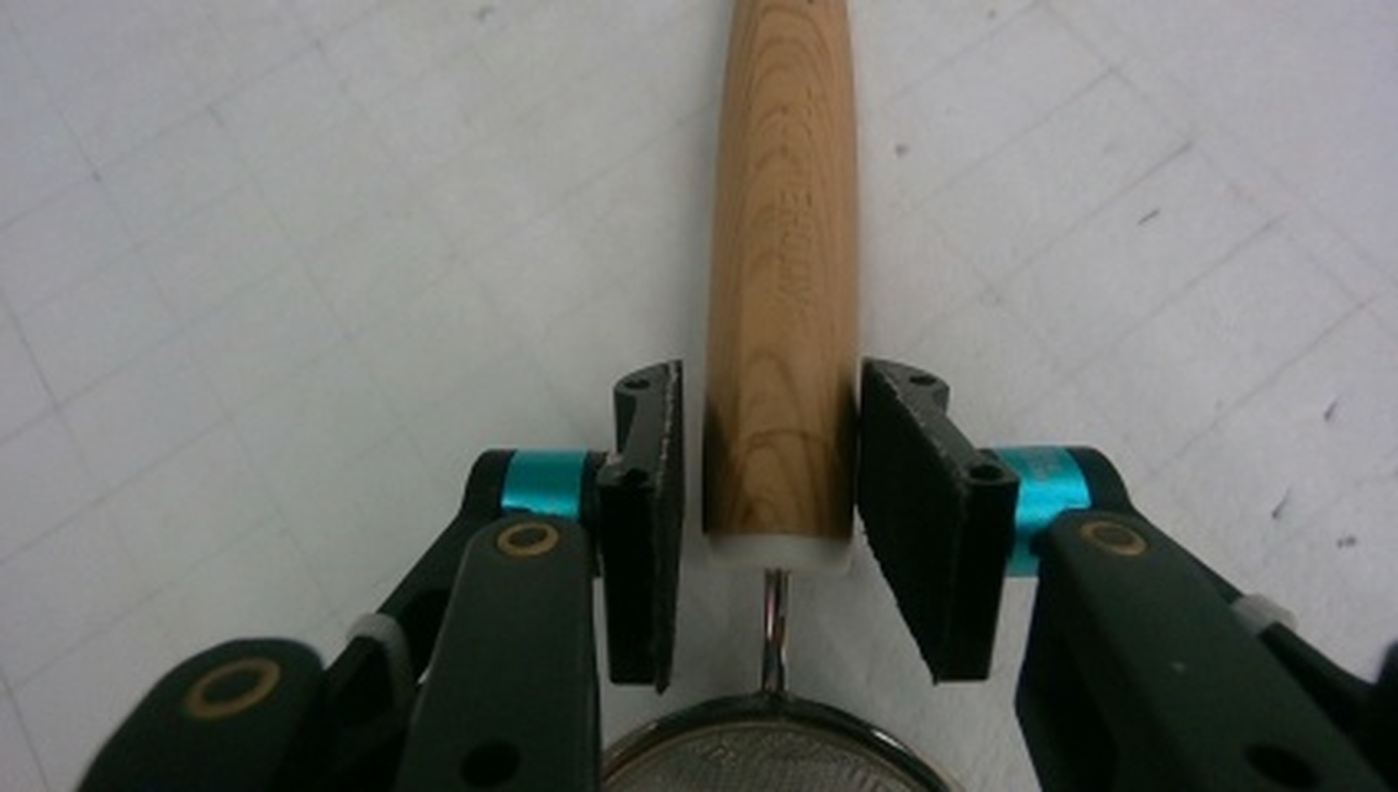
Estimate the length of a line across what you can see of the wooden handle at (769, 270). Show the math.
Physical size ≈ 1.9 cm
Endpoints: (715, 269), (856, 272)
Apparent size = √((856 − 715)² + (272 − 269)²) = 141 px
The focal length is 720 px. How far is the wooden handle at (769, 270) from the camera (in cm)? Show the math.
Distance = focal length × physical size ÷ apparent size = 720 × 1.9 ÷ 141 = 9.7 cm
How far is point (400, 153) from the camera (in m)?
0.14
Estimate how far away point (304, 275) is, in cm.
12.9
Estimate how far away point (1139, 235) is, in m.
0.13
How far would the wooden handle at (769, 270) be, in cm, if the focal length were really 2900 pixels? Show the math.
Distance = focal length × physical size ÷ apparent size = 2900 × 1.9 ÷ 141 = 39.1 cm
